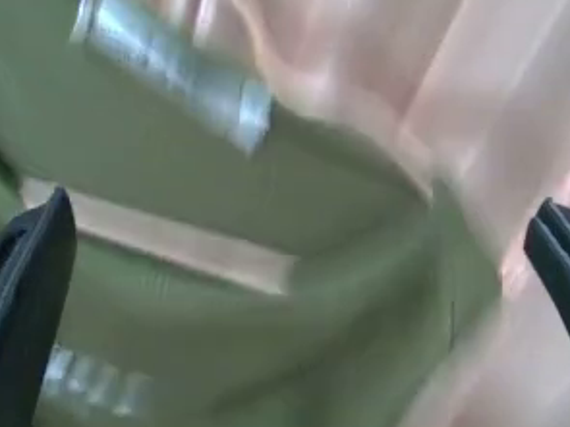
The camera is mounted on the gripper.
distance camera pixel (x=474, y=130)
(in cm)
I'd estimate 59.5 cm.
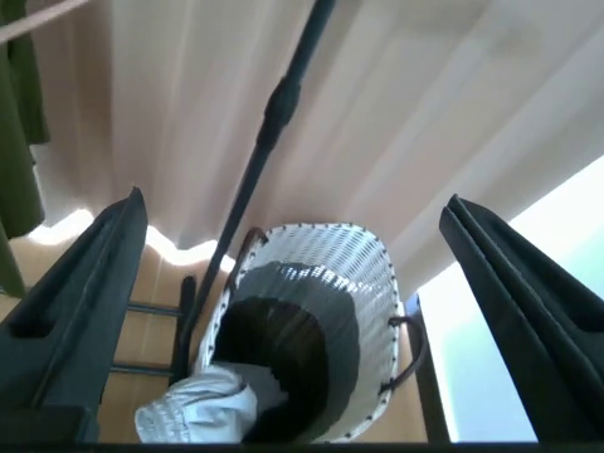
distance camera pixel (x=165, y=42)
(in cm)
I'd estimate 63.2 cm.
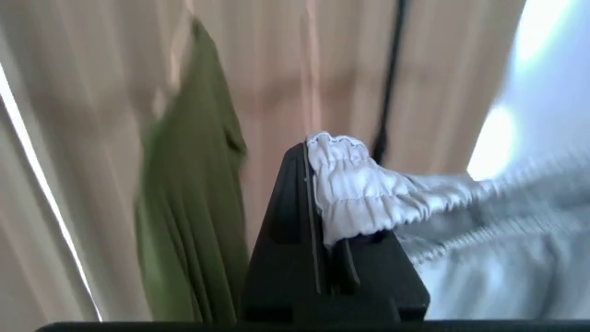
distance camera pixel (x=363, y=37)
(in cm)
I'd estimate 70.9 cm.
